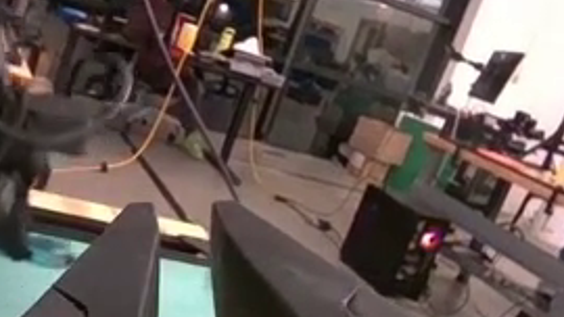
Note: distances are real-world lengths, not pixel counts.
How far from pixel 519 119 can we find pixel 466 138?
272mm

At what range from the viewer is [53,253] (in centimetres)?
72.3

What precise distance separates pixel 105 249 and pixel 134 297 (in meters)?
0.01

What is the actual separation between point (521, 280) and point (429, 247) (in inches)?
18.91

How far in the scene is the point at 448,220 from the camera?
3.65 meters

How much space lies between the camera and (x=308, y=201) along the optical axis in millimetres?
4568

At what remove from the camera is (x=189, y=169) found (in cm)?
423.9

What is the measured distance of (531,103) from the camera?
4427 millimetres

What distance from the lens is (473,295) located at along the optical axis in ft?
12.82

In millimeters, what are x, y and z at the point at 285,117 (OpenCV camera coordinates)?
(0, -314, 5311)

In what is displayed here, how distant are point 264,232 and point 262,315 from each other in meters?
0.02

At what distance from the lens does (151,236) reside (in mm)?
91

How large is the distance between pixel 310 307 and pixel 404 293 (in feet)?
11.97

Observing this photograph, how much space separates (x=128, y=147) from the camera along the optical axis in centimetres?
418.5

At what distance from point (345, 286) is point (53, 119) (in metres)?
0.43

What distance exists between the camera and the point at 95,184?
11.112ft

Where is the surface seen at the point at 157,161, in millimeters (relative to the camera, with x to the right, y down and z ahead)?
(-767, 20, 4126)

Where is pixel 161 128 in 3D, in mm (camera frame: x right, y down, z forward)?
(-815, -203, 4529)
